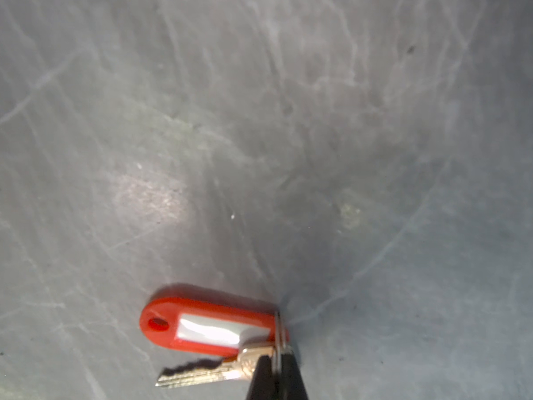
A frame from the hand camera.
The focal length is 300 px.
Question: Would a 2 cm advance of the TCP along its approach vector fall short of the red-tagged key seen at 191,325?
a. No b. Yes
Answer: a

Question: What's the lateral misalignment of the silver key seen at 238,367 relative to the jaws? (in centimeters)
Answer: Left by 1.3 cm

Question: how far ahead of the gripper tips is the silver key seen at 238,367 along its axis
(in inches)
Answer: 0.3 in

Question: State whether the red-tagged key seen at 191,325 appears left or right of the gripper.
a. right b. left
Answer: b

